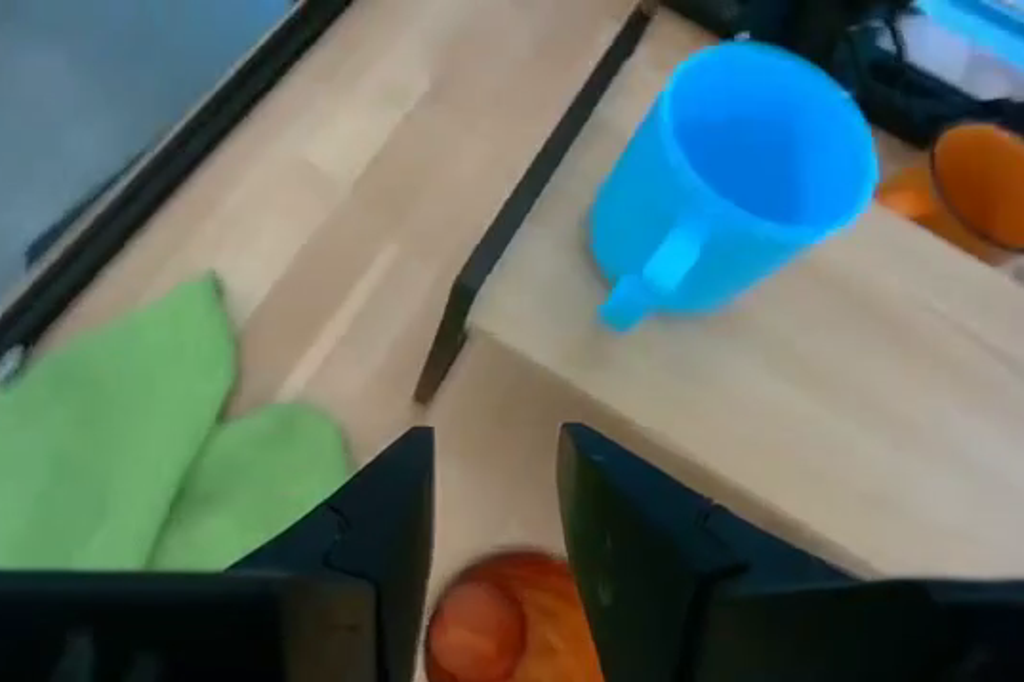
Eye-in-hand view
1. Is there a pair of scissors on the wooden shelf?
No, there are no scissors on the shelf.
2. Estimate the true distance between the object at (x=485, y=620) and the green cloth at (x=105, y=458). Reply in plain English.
roughly 9.8 in
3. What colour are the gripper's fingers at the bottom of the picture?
Black
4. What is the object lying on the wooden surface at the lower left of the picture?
It is a piece of cloth.
